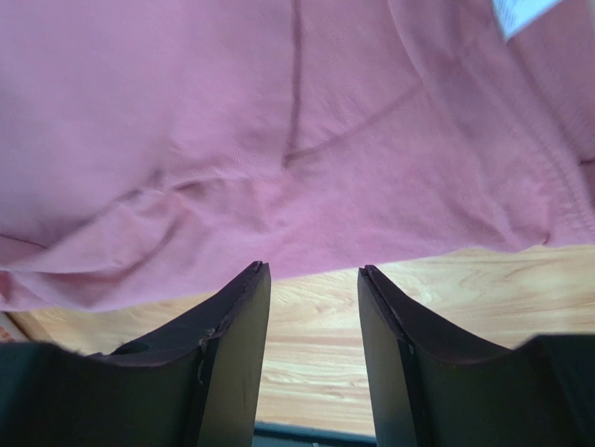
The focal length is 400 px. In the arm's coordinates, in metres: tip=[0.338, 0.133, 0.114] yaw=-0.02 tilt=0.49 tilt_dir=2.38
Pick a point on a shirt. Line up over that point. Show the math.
Shirt: at (248, 121)
Where the gripper would land: (375, 168)
Offset right in the image ≈ -0.077 m
Offset up in the image ≈ 0.019 m
Image right, in the arm's axes = (cos(yaw), sin(yaw)) = (cos(-0.02), sin(-0.02)) = (1.000, -0.020)
Image up, in the arm's axes = (-sin(yaw), cos(yaw)) = (0.020, 1.000)
Move = offset right × image right + offset up × image up = -0.077 × (1.000, -0.020) + 0.019 × (0.020, 1.000) = (-0.077, 0.021) m
Goal = tip + move = (0.338, 0.133) + (-0.077, 0.021) = (0.261, 0.154) m
Length of the move = √((-0.077)² + 0.021²) = 0.080 m
Lined up to begin with (within 0.02 m)? 0.080 ≥ 0.02, so no
